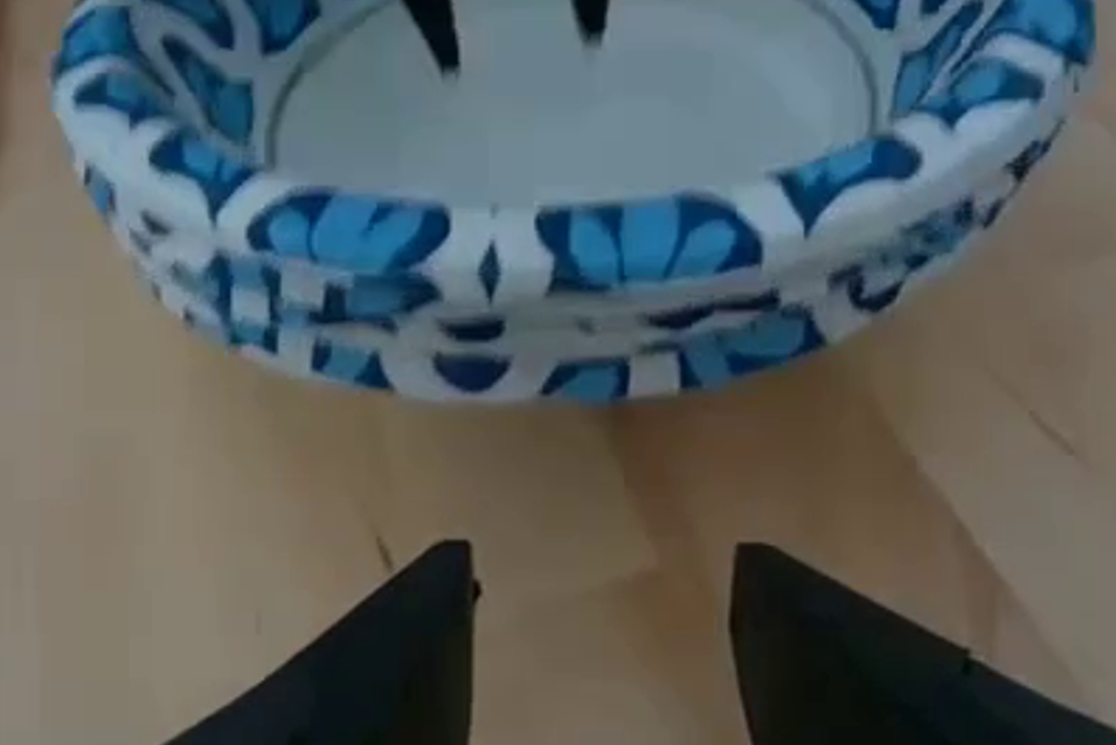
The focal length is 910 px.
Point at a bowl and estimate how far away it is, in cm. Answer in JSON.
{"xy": [586, 223], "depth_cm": 11.1}
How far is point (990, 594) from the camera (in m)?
0.151
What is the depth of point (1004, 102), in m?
0.121
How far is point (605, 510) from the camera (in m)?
0.168
